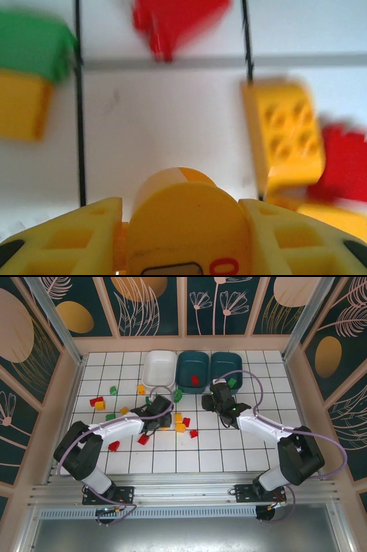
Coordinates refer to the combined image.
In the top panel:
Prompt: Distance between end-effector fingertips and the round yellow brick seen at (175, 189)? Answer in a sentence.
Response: The gap from the gripper tips to the round yellow brick seen at (175, 189) is around 1.0 in.

